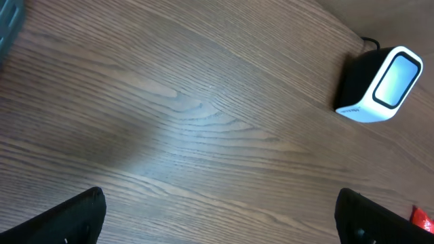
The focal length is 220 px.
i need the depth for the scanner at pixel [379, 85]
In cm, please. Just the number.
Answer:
35.4
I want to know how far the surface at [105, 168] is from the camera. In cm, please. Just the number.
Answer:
27.4
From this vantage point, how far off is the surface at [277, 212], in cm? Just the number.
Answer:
37.5
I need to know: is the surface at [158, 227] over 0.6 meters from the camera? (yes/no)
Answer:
No
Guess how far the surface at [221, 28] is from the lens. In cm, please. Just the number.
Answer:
32.4
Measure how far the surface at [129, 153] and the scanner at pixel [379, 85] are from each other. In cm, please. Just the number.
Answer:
39.6
